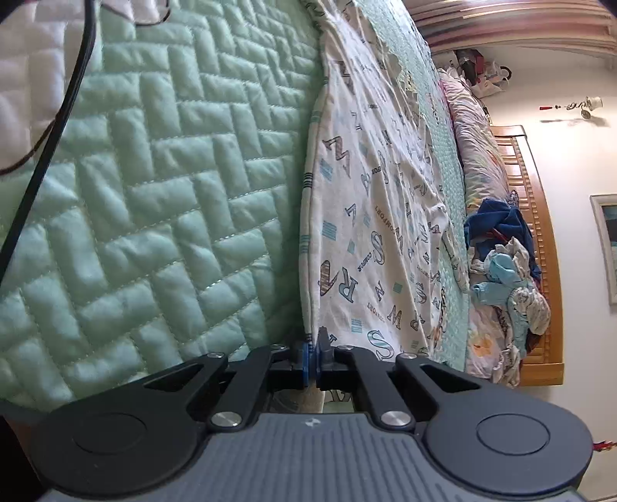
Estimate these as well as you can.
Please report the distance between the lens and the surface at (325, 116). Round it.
About 16 cm
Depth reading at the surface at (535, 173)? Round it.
About 139 cm
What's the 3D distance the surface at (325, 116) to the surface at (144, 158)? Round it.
About 12 cm
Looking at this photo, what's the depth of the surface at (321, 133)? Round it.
About 16 cm
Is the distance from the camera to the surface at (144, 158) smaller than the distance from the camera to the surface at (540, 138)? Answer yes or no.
Yes
